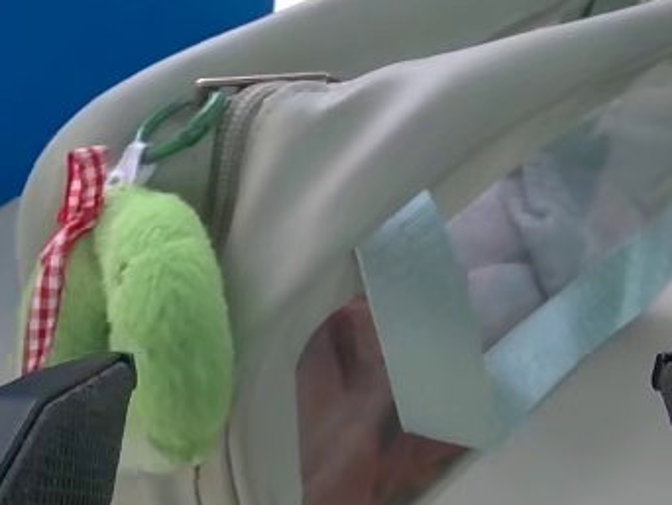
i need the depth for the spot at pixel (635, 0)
It's roughly 26.6 cm from the lens.

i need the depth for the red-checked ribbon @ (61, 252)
It's roughly 15.0 cm from the lens.

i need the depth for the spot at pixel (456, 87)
It's roughly 16.8 cm from the lens.

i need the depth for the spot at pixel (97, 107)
It's roughly 17.2 cm from the lens.

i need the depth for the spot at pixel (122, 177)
It's roughly 15.8 cm from the lens.

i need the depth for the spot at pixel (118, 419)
It's roughly 9.4 cm from the lens.

